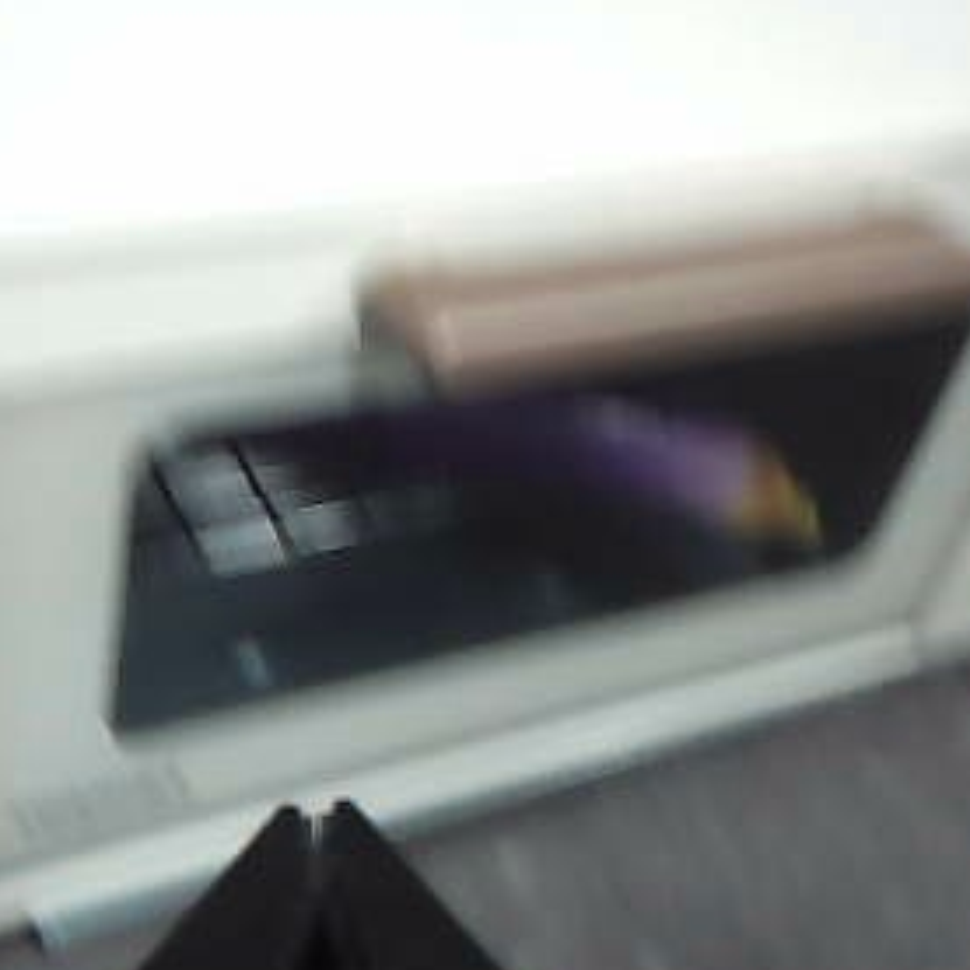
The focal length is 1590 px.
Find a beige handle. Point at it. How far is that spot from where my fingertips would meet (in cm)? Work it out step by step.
Where the fingertips would meet: at (333, 846), depth ≈ 12.3 cm
Beige handle: at (485, 330), depth ≈ 28.0 cm
Ahead = object depth − fingertip depth = 28.0 − 12.3 = 15.7 cm
Right of the fingertips ≈ 2.8 cm
Down from the fingertips ≈ -5.3 cm
Distance = √(ahead² + right² + down²) = √(15.7² + 2.8² + (-5.3)²) = 16.8 cm
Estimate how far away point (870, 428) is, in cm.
40.2
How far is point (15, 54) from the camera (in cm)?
30.1
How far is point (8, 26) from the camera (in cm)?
31.0
